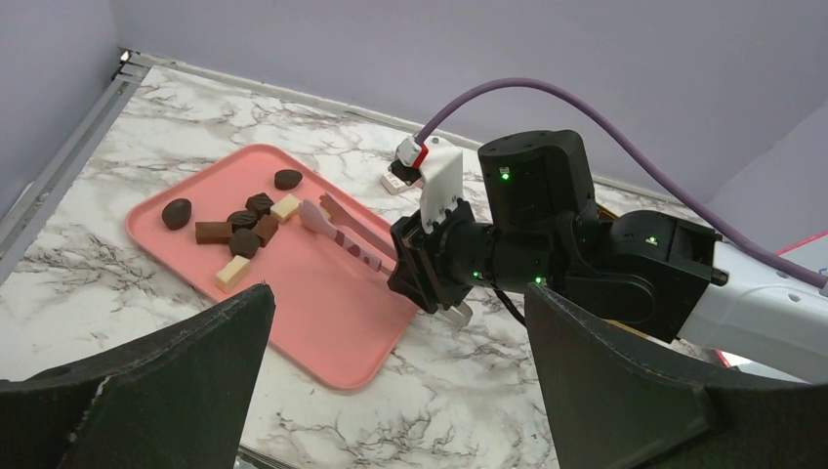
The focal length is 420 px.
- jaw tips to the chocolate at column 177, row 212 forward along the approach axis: 229 millimeters
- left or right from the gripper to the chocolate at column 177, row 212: left
